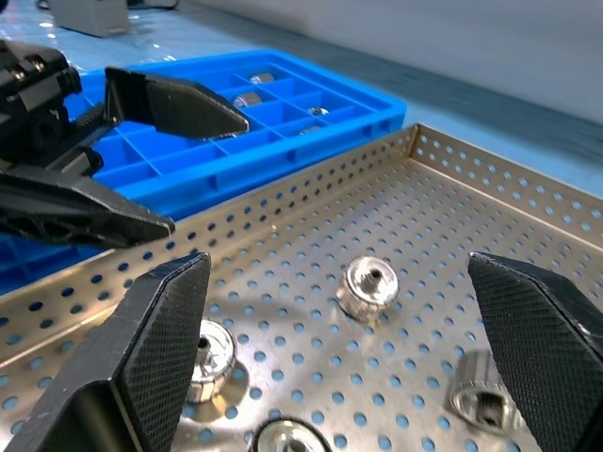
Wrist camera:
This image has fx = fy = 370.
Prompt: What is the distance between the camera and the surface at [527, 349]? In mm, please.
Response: About 75 millimeters.

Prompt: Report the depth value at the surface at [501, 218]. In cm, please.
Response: About 32.3 centimeters.

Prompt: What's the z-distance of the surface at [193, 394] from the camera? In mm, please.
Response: About 179 millimeters.

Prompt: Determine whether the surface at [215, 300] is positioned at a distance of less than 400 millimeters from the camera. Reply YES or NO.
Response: YES.

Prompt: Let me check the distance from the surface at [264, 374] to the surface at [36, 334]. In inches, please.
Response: About 4.8 inches.

